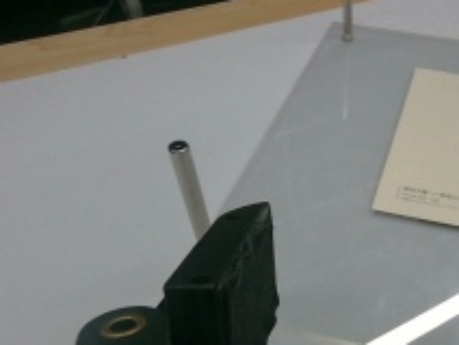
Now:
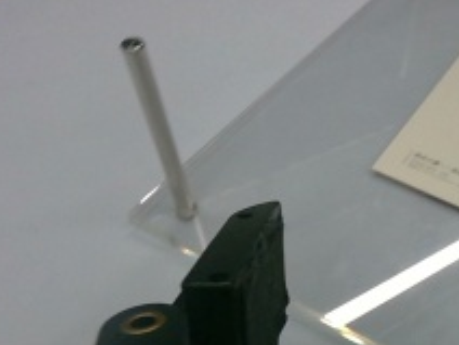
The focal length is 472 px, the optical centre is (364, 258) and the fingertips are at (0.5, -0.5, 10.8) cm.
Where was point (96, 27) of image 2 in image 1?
[107, 109]
